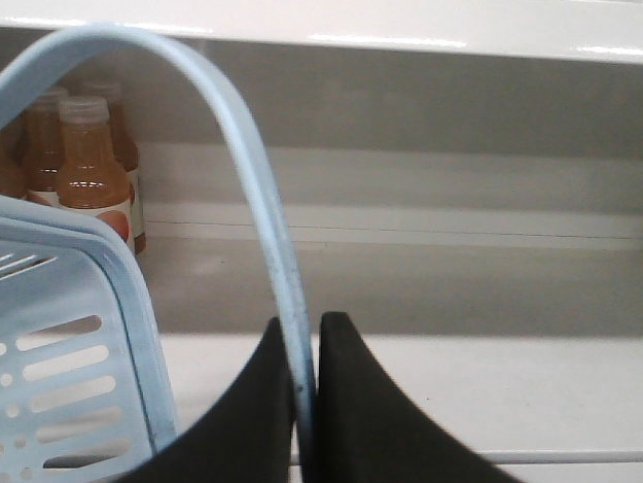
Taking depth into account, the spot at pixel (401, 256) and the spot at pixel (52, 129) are 41 cm apart.
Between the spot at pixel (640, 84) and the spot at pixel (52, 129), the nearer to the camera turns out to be the spot at pixel (52, 129).
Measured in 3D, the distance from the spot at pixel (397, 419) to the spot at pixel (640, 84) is 69 cm.
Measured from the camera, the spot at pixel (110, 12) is 23 cm away.
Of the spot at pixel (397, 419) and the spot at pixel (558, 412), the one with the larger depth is the spot at pixel (558, 412).
